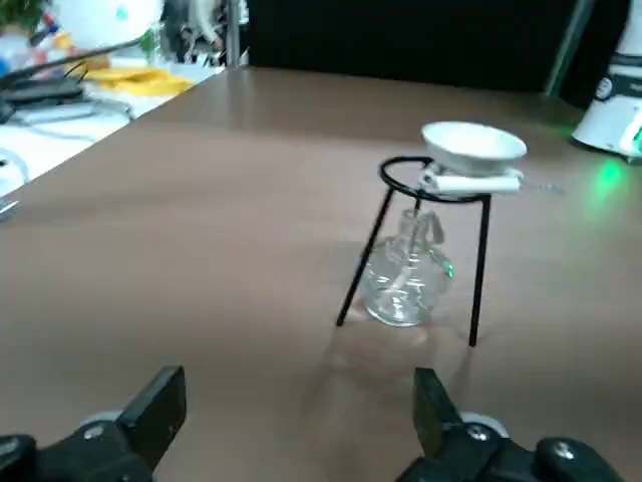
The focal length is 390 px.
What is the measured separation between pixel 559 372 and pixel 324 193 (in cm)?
34.6

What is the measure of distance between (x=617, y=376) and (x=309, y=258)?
278 mm

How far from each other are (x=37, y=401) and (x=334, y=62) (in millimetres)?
1376

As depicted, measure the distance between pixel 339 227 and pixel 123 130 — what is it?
0.492 metres

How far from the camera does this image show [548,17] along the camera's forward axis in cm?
125.5

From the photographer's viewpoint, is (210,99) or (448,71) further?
(448,71)

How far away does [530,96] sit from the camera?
1.334m

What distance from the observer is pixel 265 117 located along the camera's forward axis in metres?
0.839

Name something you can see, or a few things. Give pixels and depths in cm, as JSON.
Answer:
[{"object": "clay triangle", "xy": [472, 181], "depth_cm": 24.9}, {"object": "alcohol lamp", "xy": [405, 280], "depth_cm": 31.7}]

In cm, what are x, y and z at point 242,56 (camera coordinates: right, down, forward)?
(-29.2, -68.9, 140.5)

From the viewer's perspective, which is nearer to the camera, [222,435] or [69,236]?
[222,435]

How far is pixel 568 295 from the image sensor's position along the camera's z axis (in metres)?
0.384

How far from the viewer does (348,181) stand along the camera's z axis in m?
0.584

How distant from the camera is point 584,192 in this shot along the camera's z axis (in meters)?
0.625

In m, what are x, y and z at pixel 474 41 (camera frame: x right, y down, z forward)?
(0.515, -0.694, 1.307)

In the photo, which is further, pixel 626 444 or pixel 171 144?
pixel 171 144

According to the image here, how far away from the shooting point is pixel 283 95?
1.045 metres

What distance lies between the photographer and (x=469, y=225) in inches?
19.48
